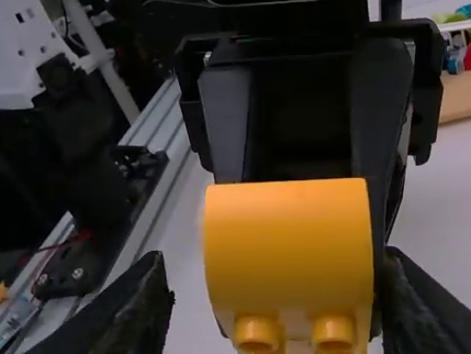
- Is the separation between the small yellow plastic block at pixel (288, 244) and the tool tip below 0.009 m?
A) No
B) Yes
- A
